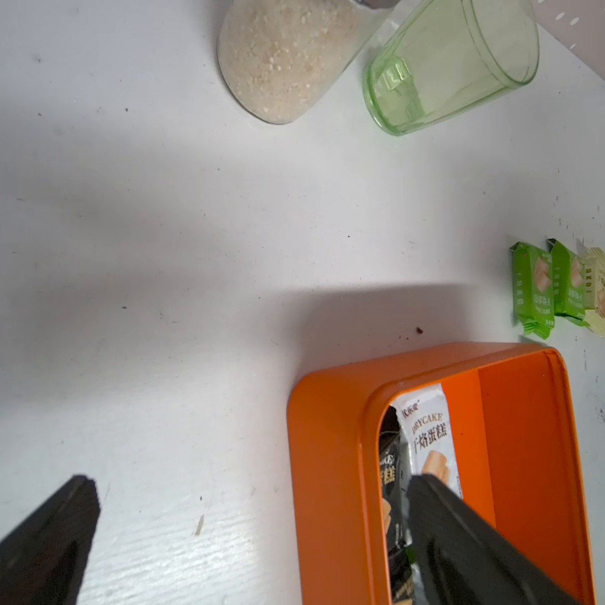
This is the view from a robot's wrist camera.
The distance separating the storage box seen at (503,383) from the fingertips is 0.249 metres.
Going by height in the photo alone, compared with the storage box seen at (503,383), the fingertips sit lower.
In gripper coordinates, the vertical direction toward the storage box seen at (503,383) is down.
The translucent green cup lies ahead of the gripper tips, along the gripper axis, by 0.154 metres.
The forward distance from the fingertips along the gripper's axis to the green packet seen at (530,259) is 0.228 metres.
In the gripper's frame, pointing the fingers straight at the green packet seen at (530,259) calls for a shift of 0.252 metres to the right and 0.023 metres down.
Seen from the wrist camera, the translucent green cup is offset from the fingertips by 0.110 metres to the right.
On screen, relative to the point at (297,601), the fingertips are higher.
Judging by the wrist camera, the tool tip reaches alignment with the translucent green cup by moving up.
